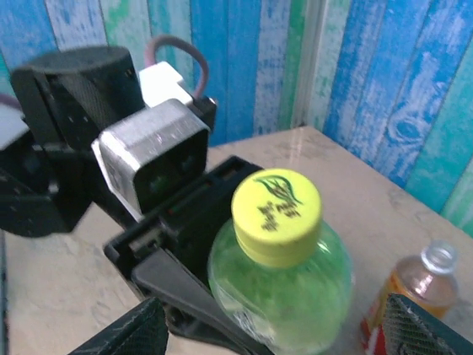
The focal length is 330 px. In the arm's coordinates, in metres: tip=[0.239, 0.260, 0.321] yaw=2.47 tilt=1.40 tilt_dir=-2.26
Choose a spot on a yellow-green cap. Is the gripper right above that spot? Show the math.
Yellow-green cap: pixel (276, 206)
Going straight down, the gripper lands: below the image
Gap right in the image ~ -0.001 m
Gap up in the image ~ 0.025 m
Image right, in the arm's axes = (cos(yaw), sin(yaw)) = (cos(2.47), sin(2.47)) = (-0.783, 0.622)
Image up, in the arm's axes = (-sin(yaw), cos(yaw)) = (-0.622, -0.783)
Move = gap right * image right + gap up * image up = -0.001 * (-0.783, 0.622) + 0.025 * (-0.622, -0.783) = (-0.015, -0.020) m
New position = tip + move = (0.239, 0.260) + (-0.015, -0.020) = (0.224, 0.240) m
Distance to move = sqrt((-0.015)**2 + (-0.020)**2) = 0.025 m
Lined up (within 0.02 m)? 0.025 >= 0.02, so no
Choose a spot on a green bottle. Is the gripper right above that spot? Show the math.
Green bottle: pixel (287, 291)
Going straight down, the gripper lands: below the image
Gap right in the image ~ 0.006 m
Gap up in the image ~ 0.023 m
Image right, in the arm's axes = (cos(yaw), sin(yaw)) = (cos(2.47), sin(2.47)) = (-0.783, 0.622)
Image up, in the arm's axes = (-sin(yaw), cos(yaw)) = (-0.622, -0.783)
Move = gap right * image right + gap up * image up = 0.006 * (-0.783, 0.622) + 0.023 * (-0.622, -0.783) = (-0.019, -0.014) m
New position = tip + move = (0.239, 0.260) + (-0.019, -0.014) = (0.220, 0.246) m
Distance to move = sqrt((-0.019)**2 + (-0.014)**2) = 0.024 m
Lined up (within 0.02 m)? 0.024 >= 0.02, so no
